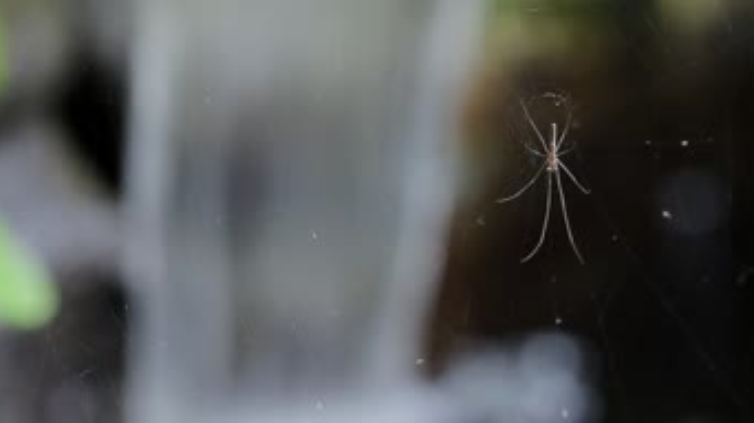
Prompt: Can the hand, opened 60 millimeters, get around the spider? Write 1 for yes and 0 for no.
Response: 1

Prompt: So how far away from us is the spider in this picture? Tell me briefly.
Response: Measured from the camera, the spider is 335 millimeters away.

Prompt: Measure longest side of the spider. Tell me briefly.
Response: The actual length of the spider is close to 43 millimeters.

